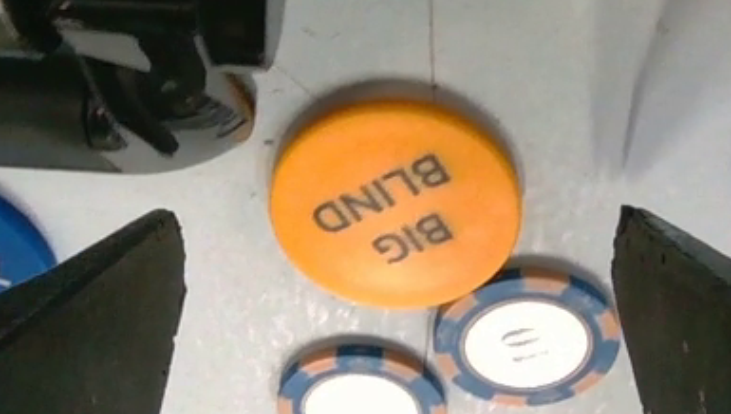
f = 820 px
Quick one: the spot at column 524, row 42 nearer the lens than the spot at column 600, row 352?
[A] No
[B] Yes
B
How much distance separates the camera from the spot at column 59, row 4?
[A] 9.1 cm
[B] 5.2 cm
A
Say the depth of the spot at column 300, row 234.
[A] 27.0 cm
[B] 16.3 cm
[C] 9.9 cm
B
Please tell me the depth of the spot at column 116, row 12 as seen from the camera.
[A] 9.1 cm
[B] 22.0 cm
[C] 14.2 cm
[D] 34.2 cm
A
